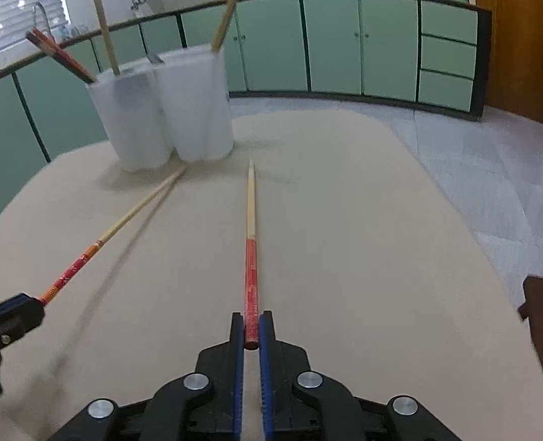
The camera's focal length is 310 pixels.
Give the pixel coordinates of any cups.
195,111

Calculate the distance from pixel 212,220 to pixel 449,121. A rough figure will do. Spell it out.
One thousand nine hundred nine millimetres.

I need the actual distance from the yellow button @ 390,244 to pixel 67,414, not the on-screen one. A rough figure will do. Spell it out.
No yellow button visible.

